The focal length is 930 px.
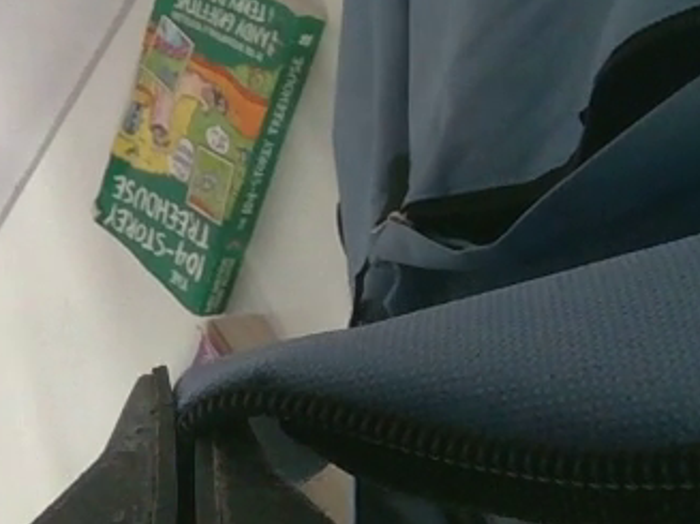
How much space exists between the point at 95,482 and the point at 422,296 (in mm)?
280

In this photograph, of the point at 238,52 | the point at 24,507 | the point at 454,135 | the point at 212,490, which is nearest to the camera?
the point at 212,490

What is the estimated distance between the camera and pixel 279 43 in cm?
50.8

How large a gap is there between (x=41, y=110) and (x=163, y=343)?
0.26 m

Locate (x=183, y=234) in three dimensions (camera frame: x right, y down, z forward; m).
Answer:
(-0.107, -0.018, 0.574)

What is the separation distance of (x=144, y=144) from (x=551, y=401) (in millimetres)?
510

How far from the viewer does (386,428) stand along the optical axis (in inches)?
4.99

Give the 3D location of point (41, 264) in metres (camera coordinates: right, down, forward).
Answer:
(-0.275, 0.002, 0.789)

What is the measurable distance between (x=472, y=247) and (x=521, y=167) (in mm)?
38

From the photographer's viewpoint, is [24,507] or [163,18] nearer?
[163,18]

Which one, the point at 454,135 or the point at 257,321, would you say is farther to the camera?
the point at 257,321

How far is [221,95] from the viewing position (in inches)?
21.49

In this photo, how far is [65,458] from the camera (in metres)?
0.76

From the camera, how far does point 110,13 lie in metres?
0.69

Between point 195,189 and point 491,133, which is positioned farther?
point 195,189

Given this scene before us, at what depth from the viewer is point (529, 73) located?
1.200 ft

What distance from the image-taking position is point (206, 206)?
558 millimetres

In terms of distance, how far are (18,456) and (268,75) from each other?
1.655ft

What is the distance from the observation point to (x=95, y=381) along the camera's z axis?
2.349 ft

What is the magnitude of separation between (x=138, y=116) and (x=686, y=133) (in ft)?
1.26

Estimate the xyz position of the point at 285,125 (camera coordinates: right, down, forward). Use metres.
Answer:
(-0.039, -0.078, 0.532)

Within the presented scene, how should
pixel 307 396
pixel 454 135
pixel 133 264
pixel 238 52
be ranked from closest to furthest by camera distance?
pixel 307 396, pixel 454 135, pixel 238 52, pixel 133 264

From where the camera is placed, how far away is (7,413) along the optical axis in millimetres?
855
